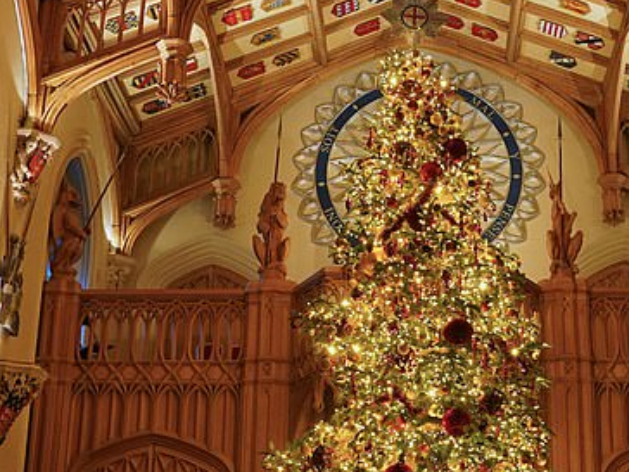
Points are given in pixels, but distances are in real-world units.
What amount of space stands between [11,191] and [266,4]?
5664 millimetres

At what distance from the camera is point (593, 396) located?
14.4 m

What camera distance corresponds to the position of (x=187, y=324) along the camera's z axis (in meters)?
15.5

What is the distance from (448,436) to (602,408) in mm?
5652

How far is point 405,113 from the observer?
35.9 feet

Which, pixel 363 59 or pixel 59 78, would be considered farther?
pixel 363 59

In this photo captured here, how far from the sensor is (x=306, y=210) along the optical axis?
63.0ft

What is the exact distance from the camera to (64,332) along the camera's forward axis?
15404 mm

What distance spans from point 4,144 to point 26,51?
130 centimetres

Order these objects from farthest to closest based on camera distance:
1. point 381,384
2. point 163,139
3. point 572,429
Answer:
1. point 163,139
2. point 572,429
3. point 381,384

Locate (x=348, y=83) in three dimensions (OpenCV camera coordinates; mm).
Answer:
(605, -2620, 19875)

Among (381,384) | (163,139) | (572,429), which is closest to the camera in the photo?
(381,384)

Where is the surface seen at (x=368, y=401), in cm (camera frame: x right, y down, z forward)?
(48, 144, 982)

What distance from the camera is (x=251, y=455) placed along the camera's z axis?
1456 cm

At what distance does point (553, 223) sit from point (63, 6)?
717 centimetres

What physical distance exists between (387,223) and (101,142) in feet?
28.4

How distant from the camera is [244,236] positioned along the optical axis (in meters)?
19.3

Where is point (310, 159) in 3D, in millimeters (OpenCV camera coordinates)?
(-50, -1277, 19442)

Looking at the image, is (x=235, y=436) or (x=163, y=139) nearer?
(x=235, y=436)

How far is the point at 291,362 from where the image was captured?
49.3 ft

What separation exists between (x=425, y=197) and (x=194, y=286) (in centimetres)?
963

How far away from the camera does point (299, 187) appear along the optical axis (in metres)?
19.3

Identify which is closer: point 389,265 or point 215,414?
point 389,265
